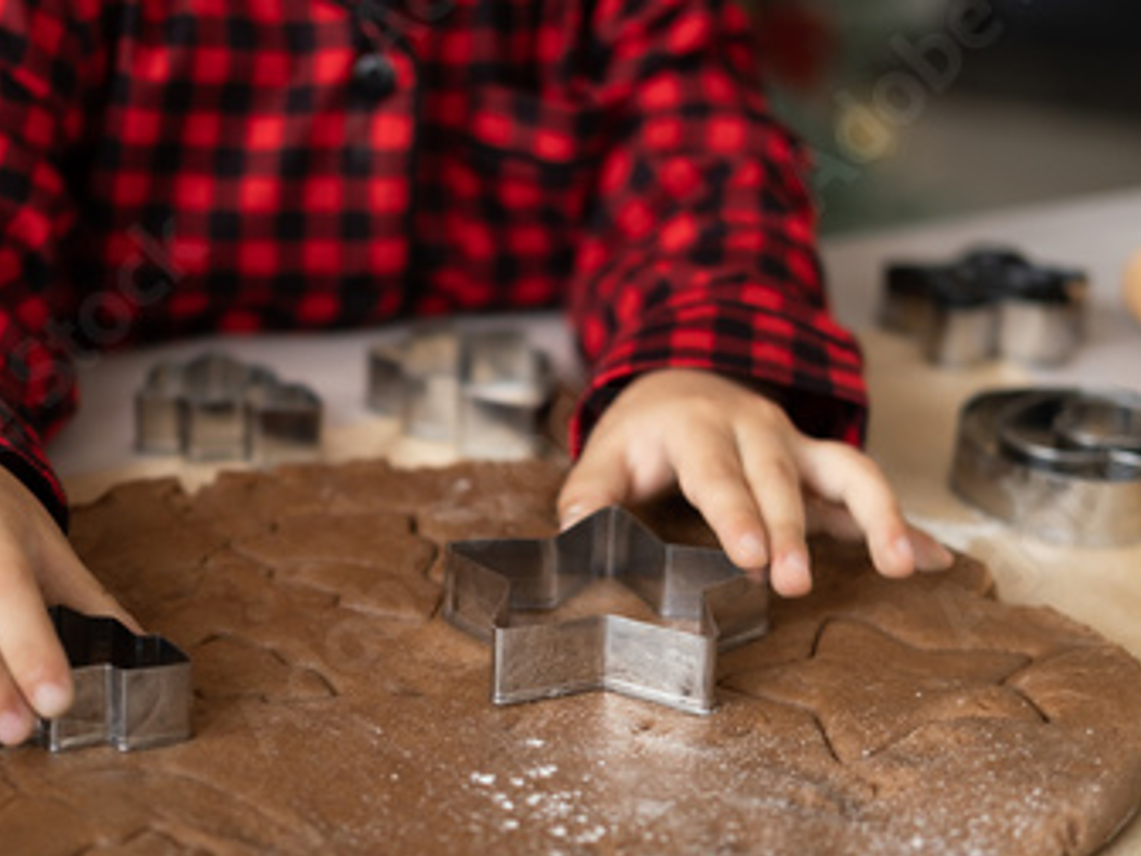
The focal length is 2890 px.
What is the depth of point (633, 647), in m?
0.714
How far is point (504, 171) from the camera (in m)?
1.010
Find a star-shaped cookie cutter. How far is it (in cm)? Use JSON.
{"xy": [602, 636], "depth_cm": 71.8}
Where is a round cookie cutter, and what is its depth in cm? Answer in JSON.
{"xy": [1091, 463], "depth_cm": 85.4}
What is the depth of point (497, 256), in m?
1.018
